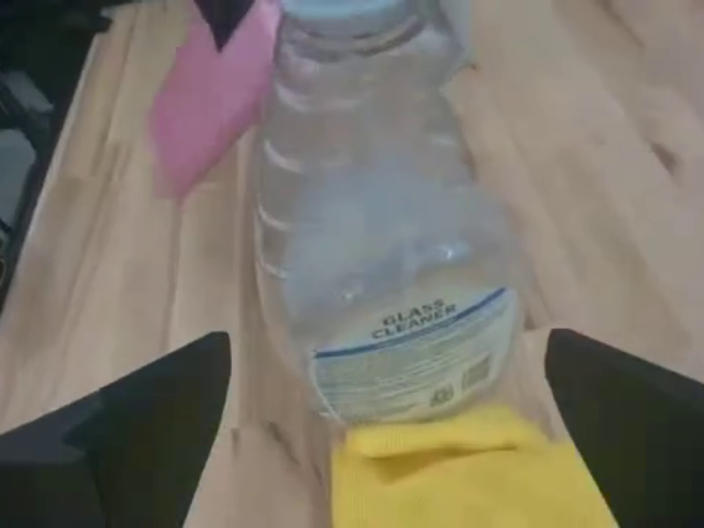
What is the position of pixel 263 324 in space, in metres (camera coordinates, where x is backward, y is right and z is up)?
(-0.307, -0.058, -0.039)

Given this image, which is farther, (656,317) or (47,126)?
(47,126)

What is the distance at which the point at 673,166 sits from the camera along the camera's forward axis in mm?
332

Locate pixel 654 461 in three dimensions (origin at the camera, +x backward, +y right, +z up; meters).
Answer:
(-0.075, 0.048, -0.031)

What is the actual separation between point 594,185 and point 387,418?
0.224 meters

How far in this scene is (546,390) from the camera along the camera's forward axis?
256 millimetres

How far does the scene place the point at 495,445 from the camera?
0.235 meters

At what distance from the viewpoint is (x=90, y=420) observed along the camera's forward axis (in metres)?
0.063

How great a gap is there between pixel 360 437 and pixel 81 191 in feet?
1.110

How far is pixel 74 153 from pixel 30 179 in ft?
0.150

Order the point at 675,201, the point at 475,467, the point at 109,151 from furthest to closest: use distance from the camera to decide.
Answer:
the point at 109,151 → the point at 675,201 → the point at 475,467

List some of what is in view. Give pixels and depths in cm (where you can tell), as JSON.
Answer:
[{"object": "bottle", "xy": [370, 233]}, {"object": "cloth", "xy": [459, 477], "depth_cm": 22.6}]

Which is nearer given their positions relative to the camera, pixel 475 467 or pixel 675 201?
pixel 475 467

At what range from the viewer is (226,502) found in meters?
0.245

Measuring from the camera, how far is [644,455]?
3.05 inches

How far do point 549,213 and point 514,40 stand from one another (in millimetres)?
209

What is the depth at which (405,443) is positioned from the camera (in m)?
0.231

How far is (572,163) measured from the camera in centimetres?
34.8
